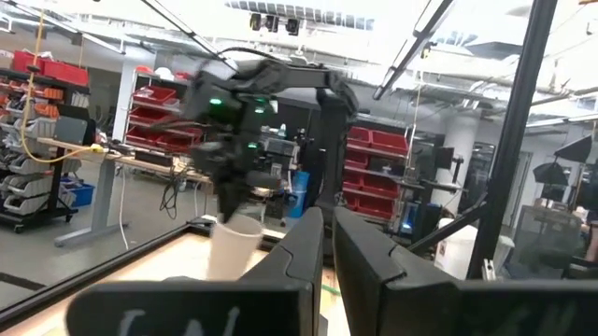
Relative to the camera, the surface at (526, 235) sits at a depth of 3.19 m.
In camera coordinates, the surface at (539, 45) has a depth of 0.67 m.
Measured from the camera, the surface at (427, 164) is 3.79 m away.
The image puts the surface at (78, 77) at a depth of 2.59 m.
The camera is separated from the surface at (90, 181) by 3.48 m.
